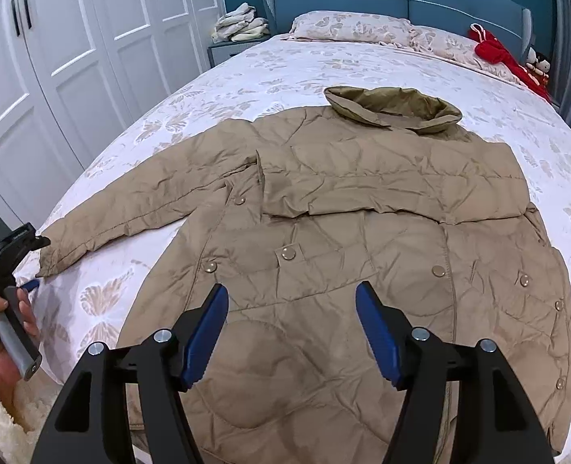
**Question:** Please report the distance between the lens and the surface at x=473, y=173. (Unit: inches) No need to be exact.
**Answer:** 11 inches.

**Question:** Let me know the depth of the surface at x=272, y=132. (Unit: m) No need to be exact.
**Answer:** 0.38 meters.

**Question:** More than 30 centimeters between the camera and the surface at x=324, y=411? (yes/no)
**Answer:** No.

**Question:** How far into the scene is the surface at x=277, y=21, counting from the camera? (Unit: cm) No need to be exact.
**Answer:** 124 centimeters.

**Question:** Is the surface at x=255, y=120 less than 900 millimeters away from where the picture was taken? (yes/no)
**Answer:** Yes.

